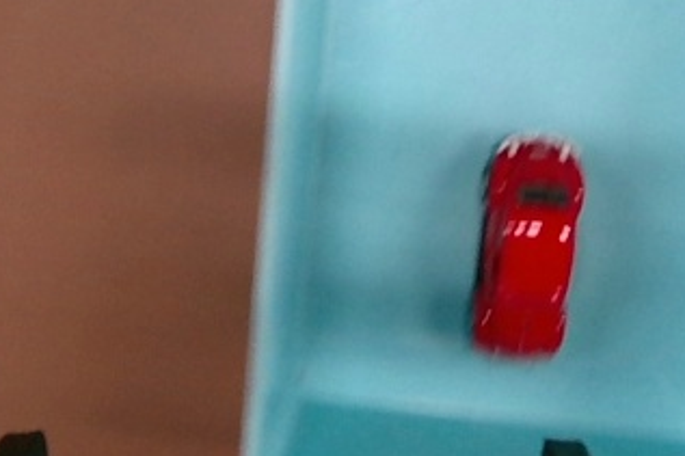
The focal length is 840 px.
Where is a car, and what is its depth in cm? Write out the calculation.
Location: (528, 243)
Opposite edges: (516, 356), (541, 137)
Size in pixels = sqrt((541 - 516)^2 + (356 - 137)^2) = 220 px
Physical size: about 10.3 cm
Distance = focal length * physical size / size in pixels = 840 * 10.3 / 220 = 39.3 cm
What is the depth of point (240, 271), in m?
0.433
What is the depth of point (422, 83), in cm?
40.7
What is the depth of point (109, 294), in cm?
43.8
